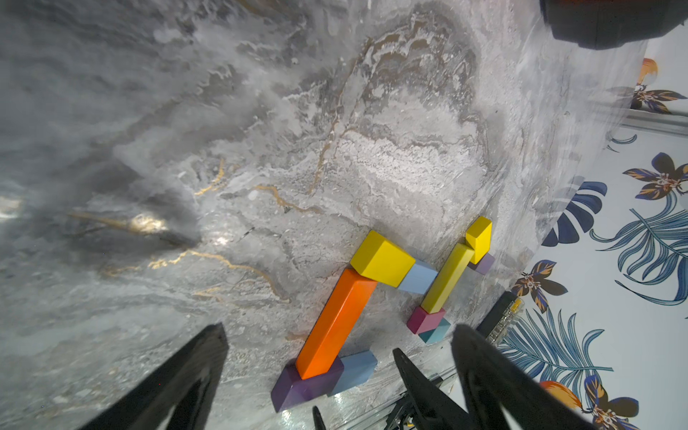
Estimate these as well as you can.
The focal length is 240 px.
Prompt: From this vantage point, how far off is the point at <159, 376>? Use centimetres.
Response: 6.8 centimetres

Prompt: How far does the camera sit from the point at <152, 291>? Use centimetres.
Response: 10.9 centimetres

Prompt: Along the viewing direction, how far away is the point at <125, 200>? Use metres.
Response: 0.089 metres

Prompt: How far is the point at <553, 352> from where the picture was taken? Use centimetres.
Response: 61.3 centimetres

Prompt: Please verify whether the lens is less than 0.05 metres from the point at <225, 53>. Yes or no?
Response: no

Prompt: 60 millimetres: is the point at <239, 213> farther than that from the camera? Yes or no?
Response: yes

